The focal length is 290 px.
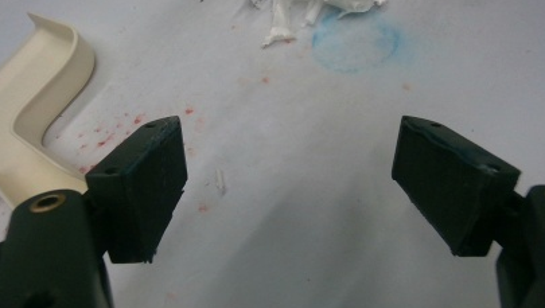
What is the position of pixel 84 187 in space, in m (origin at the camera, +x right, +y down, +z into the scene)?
(-0.093, 0.017, 0.144)

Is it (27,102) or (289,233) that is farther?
(27,102)

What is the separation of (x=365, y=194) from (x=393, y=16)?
10.3 centimetres

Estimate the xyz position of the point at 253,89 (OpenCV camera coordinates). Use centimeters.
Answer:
(-1.0, -3.5, 15.9)

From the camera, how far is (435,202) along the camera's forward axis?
82 millimetres

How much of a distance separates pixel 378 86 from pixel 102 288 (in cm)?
13.3

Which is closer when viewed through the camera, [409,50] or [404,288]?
[404,288]

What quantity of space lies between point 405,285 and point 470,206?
46mm

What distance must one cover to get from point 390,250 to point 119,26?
23.6 centimetres

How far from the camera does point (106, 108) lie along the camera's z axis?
0.181 m

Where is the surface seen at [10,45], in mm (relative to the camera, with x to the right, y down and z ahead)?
(-222, -92, 247)

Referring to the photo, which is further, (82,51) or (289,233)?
(82,51)

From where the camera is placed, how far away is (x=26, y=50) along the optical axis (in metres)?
0.227

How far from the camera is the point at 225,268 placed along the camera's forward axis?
0.120 meters

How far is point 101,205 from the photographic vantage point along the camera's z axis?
73 mm

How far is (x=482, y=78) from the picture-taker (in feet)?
0.426

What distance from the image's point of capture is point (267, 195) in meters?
0.130

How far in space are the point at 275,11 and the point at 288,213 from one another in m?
0.129

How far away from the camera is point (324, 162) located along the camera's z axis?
0.426 ft

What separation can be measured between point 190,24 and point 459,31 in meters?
0.161

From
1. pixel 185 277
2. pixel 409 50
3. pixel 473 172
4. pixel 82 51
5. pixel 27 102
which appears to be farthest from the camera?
pixel 82 51

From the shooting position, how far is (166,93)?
17.4 cm

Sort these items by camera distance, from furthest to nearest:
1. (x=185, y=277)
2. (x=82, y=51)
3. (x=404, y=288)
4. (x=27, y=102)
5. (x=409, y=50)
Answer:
(x=82, y=51) → (x=27, y=102) → (x=409, y=50) → (x=185, y=277) → (x=404, y=288)
